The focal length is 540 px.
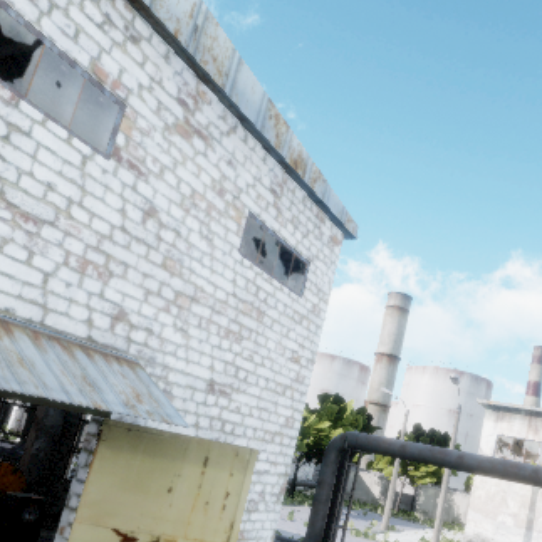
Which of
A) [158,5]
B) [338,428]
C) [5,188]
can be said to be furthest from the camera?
[338,428]

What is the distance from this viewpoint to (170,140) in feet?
36.6

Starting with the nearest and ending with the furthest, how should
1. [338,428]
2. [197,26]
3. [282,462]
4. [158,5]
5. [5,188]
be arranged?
[5,188]
[158,5]
[197,26]
[282,462]
[338,428]

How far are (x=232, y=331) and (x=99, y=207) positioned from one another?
4.03 meters

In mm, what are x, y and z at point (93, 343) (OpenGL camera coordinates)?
(-2919, -1309, -9709)

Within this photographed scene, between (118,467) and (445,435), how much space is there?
180ft

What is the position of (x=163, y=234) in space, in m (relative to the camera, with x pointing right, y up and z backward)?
(-1.92, 0.58, -10.99)

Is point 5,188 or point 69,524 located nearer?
point 5,188

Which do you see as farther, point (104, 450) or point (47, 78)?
point (47, 78)

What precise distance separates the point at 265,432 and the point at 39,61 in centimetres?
981

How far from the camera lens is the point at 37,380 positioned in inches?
293

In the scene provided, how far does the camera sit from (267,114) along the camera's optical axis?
42.9 feet

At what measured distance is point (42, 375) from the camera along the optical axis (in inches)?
302

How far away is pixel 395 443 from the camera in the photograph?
52.5 feet

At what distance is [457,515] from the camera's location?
4770cm

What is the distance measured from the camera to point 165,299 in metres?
11.0

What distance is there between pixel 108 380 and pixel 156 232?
10.4 ft

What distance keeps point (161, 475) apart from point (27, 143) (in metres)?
5.59

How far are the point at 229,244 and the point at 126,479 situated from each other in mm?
5386

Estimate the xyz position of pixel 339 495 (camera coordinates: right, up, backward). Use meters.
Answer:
(2.21, -7.38, -16.55)

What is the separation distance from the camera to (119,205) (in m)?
10.2

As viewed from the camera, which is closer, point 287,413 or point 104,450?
point 104,450

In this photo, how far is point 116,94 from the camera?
1024cm
